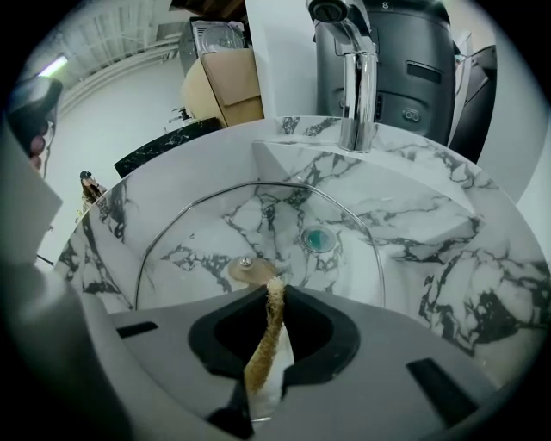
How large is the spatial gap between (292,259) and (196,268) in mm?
161

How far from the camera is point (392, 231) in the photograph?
0.487ft

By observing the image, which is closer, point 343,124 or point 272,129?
point 343,124

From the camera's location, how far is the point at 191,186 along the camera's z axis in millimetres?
208

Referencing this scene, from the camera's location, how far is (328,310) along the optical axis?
0.063 metres

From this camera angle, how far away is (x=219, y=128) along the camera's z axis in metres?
0.541

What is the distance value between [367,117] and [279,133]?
209mm

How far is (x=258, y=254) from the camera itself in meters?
0.207

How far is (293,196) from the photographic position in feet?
0.876

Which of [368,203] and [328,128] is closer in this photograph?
[368,203]

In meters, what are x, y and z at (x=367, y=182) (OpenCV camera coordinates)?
(0.115, -0.051, 0.142)

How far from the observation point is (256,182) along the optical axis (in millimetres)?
308

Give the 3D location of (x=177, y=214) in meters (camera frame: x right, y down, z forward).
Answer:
(-0.184, -0.013, 0.209)

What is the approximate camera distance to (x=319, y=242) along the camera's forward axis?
211 millimetres

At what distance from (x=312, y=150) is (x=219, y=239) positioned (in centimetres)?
22.2

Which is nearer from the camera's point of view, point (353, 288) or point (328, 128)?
point (353, 288)

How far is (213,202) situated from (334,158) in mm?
240
